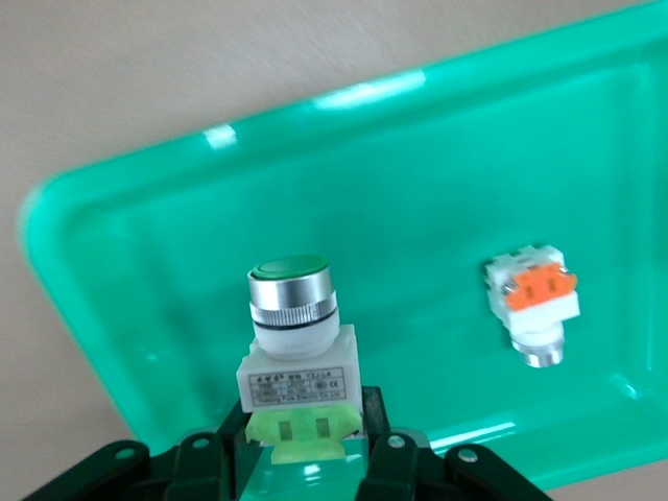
> please estimate depth for the green-tipped switch seen at 297,332
1: 0.075 m
2: 0.122 m
2
> I'd like the distance from the camera to the surface at 25,29.
1: 0.538 m
2: 0.097 m
3: 0.304 m
4: 0.172 m
4
> Tell me the distance between the camera and the surface at 420,123.
1: 0.299 m
2: 0.196 m
2
> Need depth of the surface at 34,75 from the camera.
1: 0.061 m
2: 0.302 m
3: 0.178 m
4: 0.104 m
3
